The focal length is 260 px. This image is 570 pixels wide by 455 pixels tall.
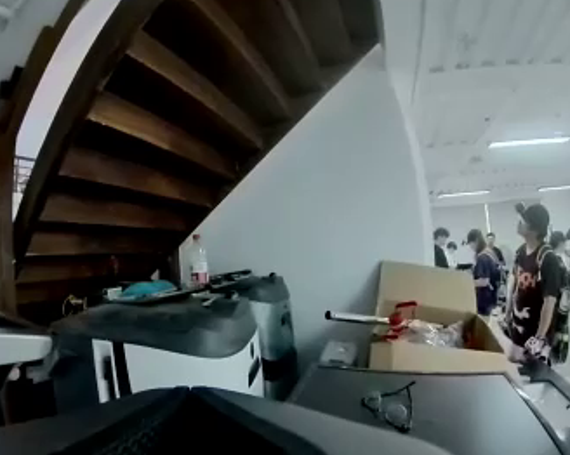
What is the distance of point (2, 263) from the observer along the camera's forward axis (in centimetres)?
78.9

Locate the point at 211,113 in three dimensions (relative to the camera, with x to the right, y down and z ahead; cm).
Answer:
(-33.8, -57.6, 123.6)

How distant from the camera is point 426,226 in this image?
65.69 inches

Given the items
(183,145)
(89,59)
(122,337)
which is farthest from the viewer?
(183,145)

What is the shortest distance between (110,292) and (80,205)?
1.946 feet

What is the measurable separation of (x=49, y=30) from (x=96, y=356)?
1418 mm

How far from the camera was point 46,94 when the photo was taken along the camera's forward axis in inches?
33.02

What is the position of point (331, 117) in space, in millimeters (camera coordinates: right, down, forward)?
(330, -735, 1794)

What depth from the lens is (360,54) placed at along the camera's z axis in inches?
65.19

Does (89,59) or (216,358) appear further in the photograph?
(89,59)

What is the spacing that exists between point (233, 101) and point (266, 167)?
0.548m

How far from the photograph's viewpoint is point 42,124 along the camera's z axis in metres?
0.954

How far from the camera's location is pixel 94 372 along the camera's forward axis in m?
0.518

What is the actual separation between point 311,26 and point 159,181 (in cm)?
122.8

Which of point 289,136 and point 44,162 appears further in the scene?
point 289,136

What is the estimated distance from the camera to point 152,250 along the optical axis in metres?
1.793

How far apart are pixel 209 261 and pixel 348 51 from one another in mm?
1732

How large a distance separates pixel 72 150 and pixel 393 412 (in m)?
1.422

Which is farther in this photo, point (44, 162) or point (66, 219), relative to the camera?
point (66, 219)

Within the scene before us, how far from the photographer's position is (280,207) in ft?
6.073

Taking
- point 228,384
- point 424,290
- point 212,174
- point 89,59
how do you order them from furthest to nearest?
point 212,174, point 424,290, point 89,59, point 228,384

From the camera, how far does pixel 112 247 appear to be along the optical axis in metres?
1.444

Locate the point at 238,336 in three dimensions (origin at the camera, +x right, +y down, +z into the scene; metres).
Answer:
(-0.117, 0.304, 0.692)
